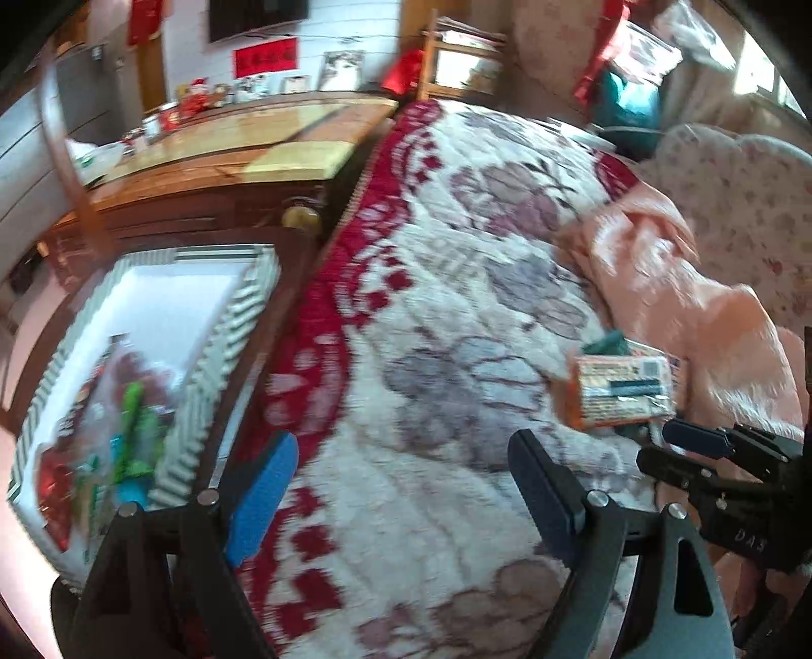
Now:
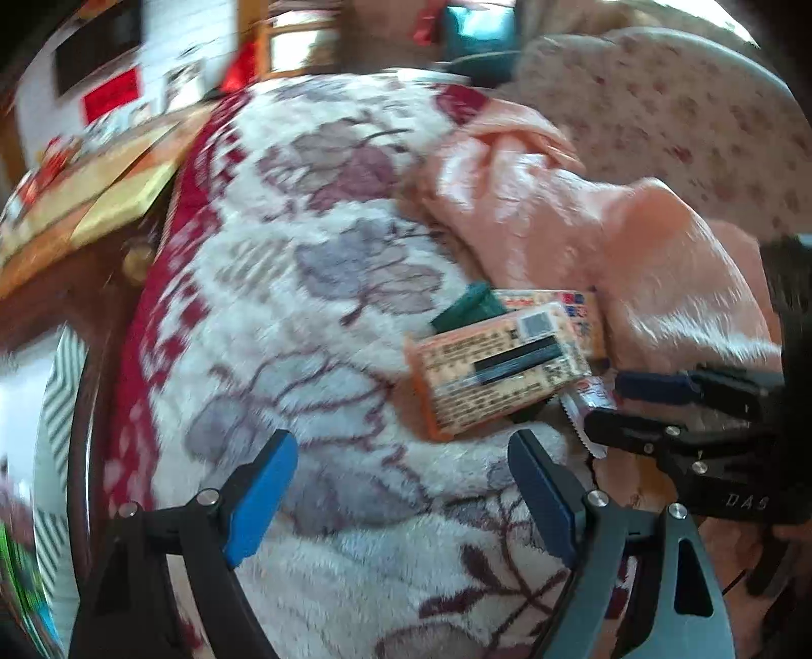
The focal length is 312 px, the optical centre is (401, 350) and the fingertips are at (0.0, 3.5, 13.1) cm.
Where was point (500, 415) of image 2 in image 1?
[616, 422]
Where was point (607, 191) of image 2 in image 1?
[713, 287]
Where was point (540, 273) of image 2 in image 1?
[655, 336]
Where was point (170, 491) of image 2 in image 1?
[365, 410]
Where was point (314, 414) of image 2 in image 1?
[497, 384]
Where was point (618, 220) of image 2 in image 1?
[716, 311]
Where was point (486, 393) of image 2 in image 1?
[612, 403]
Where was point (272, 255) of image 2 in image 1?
[466, 258]
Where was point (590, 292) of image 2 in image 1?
[685, 360]
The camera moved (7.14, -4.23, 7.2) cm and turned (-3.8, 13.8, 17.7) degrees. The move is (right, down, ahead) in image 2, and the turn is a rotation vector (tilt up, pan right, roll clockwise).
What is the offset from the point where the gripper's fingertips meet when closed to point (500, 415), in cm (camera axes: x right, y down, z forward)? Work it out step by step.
In image 1: (616, 422)
Lens distortion: significant, but it mostly cancels in the depth
With the camera's turn undone = (616, 422) rotated by (3.8, -13.8, -17.7) degrees = (526, 344)
Shift in y = 344 - 415 = -71 px
Pixels from centre = 344 - 350 = -6 px
Depth = (focal length * move down - pixels from centre * move ahead) / shift = (312 * (-4.23) - (-6) * 7.2) / (-71) = (-1319.76 - (-43.2)) / (-71) = -1276.56 / (-71) = 18.0 cm
Right of the camera: about 6.0 cm
Down from the camera: about 4.0 cm
Offset = (right, down, depth) - fingertips = (6.0, 4.0, 18.0) - (0.0, 3.5, 13.1) = (6.0, 0.5, 4.9) cm
Would closing now pinch that exact spot? no
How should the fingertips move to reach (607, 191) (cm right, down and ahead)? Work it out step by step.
In image 1: (713, 287)
Lens distortion: too large to triangulate
Depth: about 20.1 cm
Right of the camera: about 17.9 cm
Down from the camera: about -13.8 cm
Offset = (right, down, depth) - fingertips = (17.9, -13.8, 20.1) - (0.0, 3.5, 13.1) = (17.9, -17.3, 7.0) cm
Would closing now pinch that exact spot? no
